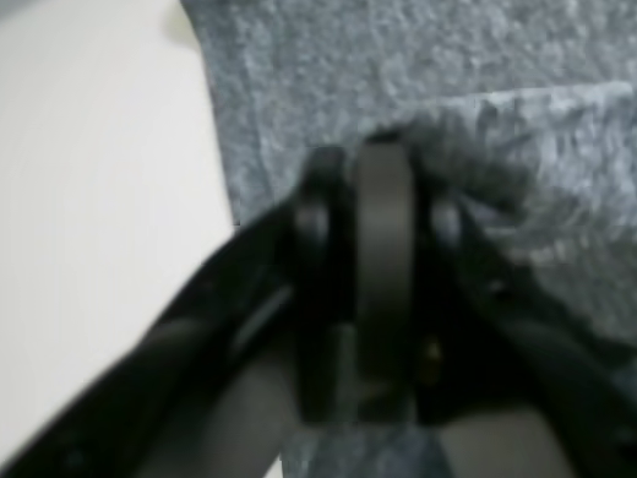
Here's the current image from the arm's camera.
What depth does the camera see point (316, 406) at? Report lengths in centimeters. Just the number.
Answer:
11.0
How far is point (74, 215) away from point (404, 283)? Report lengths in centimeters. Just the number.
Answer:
23.1
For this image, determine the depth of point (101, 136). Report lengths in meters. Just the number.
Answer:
0.298
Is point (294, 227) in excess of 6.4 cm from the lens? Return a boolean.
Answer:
true
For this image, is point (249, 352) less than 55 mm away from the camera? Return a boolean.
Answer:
false
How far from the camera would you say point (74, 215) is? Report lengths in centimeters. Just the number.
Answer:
29.6
